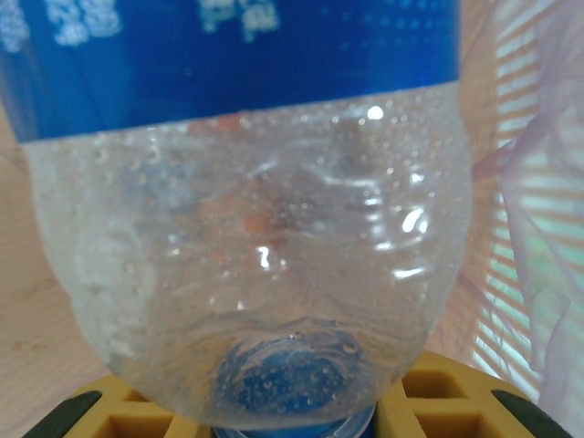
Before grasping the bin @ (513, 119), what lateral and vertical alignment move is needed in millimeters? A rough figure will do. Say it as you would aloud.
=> Right by one hundred eighty-one millimetres and up by twenty-one millimetres.
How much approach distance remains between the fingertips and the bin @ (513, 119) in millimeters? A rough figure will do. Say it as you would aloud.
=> Two hundred thirty-three millimetres.
